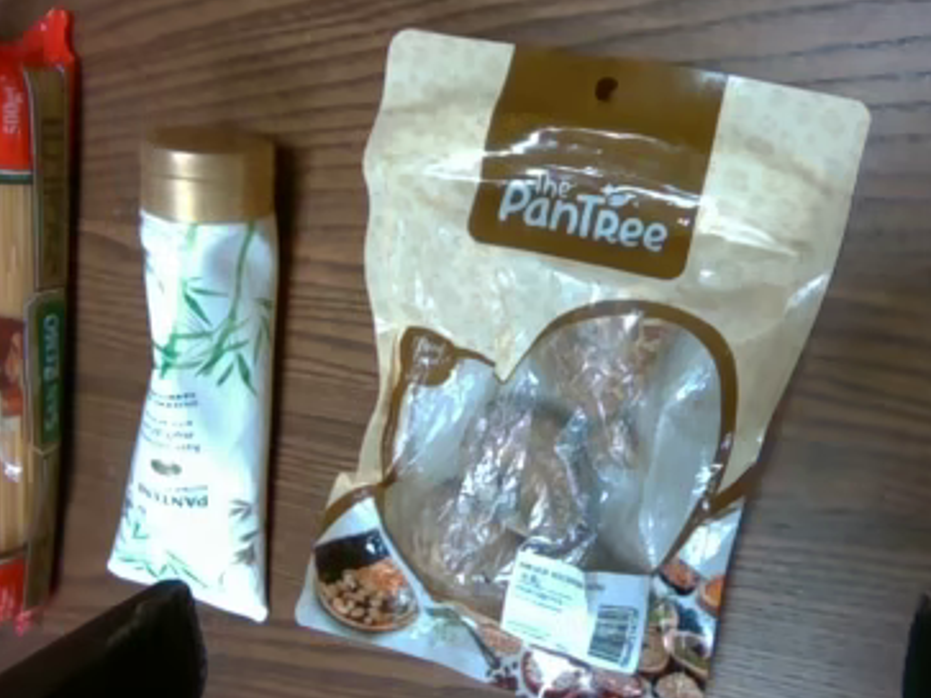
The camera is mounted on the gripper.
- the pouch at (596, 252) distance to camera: 26 centimetres
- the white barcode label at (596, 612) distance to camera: 28 centimetres
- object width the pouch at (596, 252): 14 centimetres
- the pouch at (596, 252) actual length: 22 centimetres
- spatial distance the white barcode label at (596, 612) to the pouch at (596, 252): 12 centimetres
